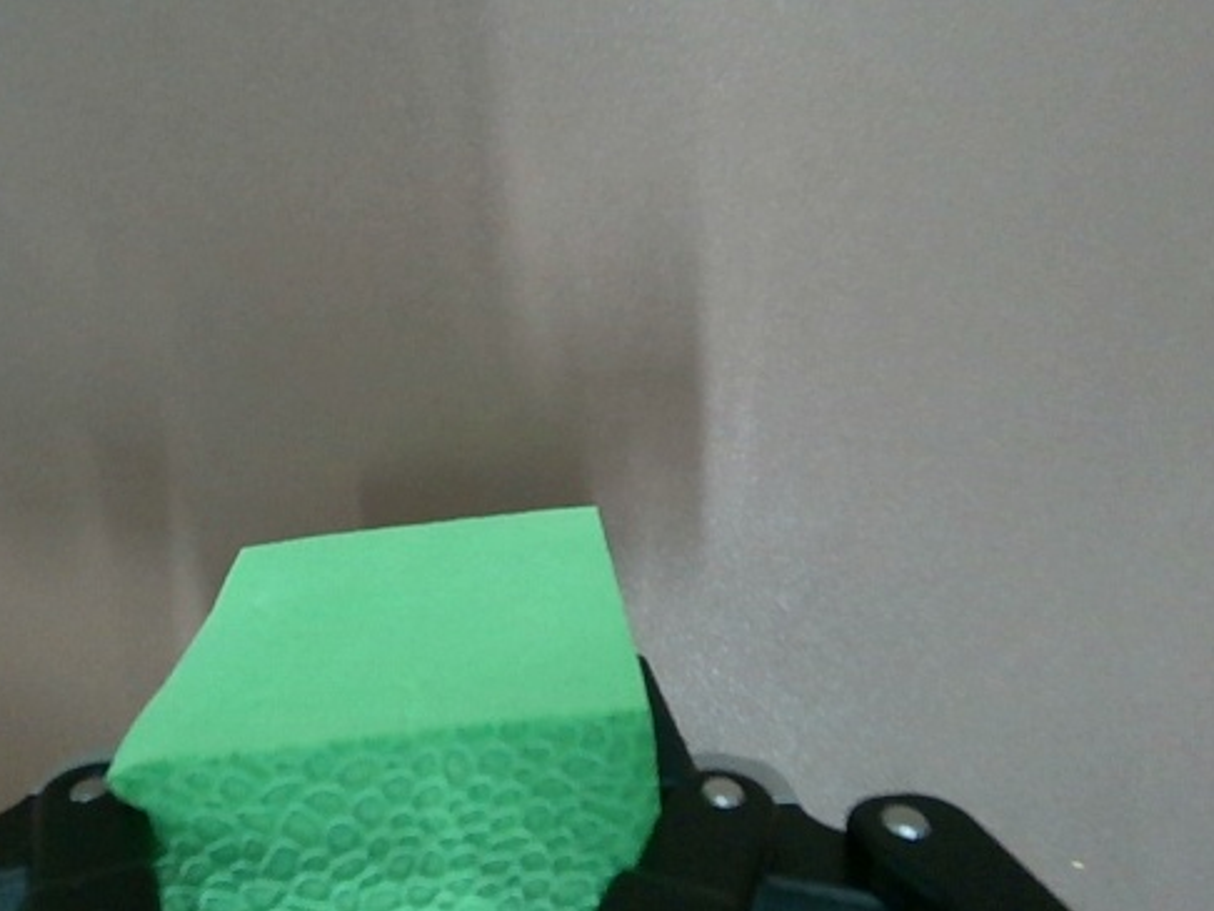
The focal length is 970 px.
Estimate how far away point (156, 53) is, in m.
0.164
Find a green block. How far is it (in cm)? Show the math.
Position in the image: (393, 755)
Edge pixels: (110, 780), (649, 721)
Apparent size = √((649 − 110)² + (780 − 721)²) = 542 px
Physical size ≈ 5.8 cm
Distance from the camera = focal length × physical size ÷ apparent size = 970 × 5.8 ÷ 542 = 10.4 cm
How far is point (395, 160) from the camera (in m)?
0.166
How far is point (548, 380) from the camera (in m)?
0.171
